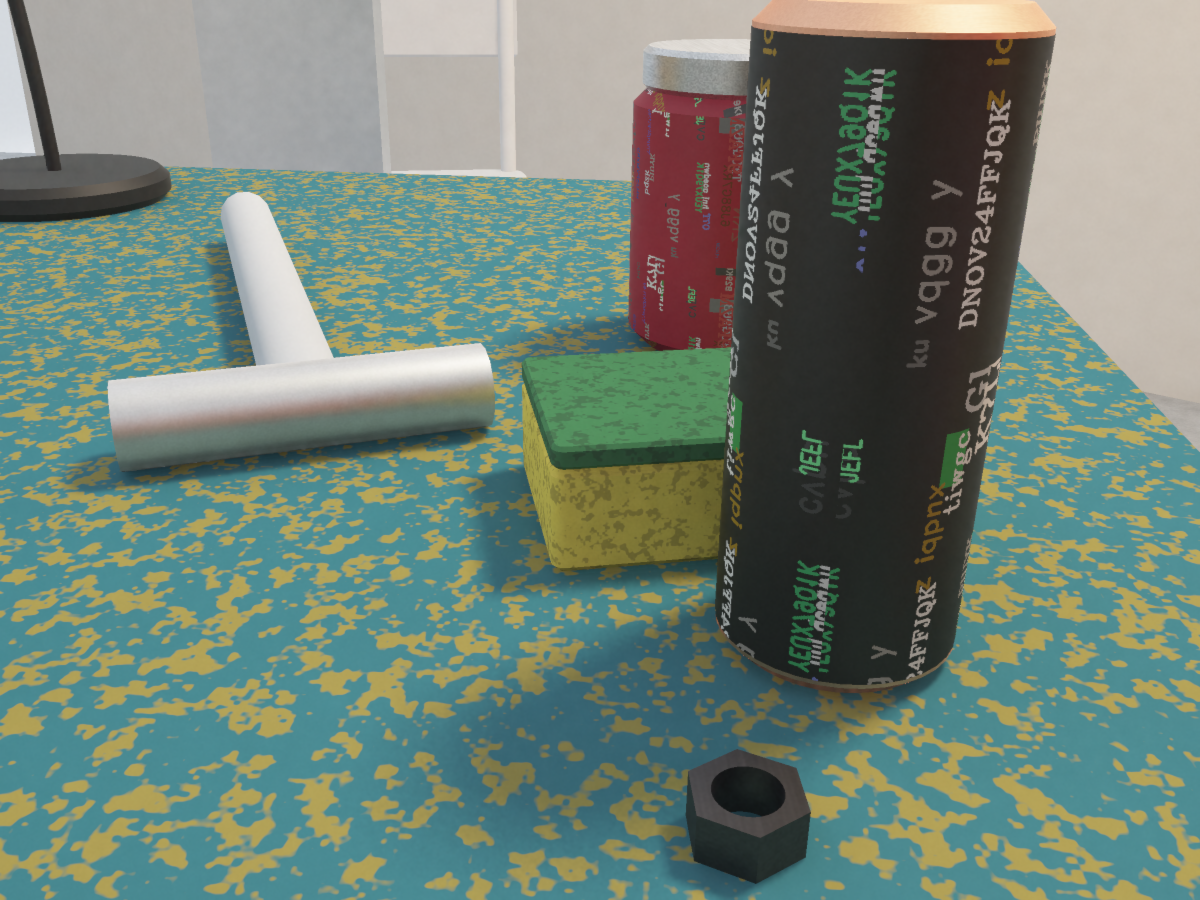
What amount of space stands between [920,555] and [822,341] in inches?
1.91

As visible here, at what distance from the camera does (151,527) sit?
29.8 centimetres

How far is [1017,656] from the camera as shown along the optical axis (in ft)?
0.814

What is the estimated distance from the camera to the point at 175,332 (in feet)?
1.469

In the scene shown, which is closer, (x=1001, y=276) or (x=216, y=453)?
(x=1001, y=276)

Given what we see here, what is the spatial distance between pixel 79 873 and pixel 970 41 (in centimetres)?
19.9

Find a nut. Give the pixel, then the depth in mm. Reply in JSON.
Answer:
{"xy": [741, 836], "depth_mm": 184}

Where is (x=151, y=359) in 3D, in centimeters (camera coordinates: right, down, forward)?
(-16.7, -3.4, 41.8)

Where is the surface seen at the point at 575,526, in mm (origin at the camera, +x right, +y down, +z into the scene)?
(-6, 19, 273)

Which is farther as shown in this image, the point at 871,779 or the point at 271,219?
the point at 271,219

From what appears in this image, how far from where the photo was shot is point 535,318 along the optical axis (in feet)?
1.543

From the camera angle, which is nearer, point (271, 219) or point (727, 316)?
point (727, 316)

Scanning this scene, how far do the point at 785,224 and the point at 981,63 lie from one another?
4.1 cm

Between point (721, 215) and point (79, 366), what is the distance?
239mm

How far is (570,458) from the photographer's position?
10.43 inches

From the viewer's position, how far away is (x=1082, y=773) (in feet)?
0.698

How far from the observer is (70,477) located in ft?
1.067

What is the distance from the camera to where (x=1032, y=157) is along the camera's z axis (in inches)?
7.82
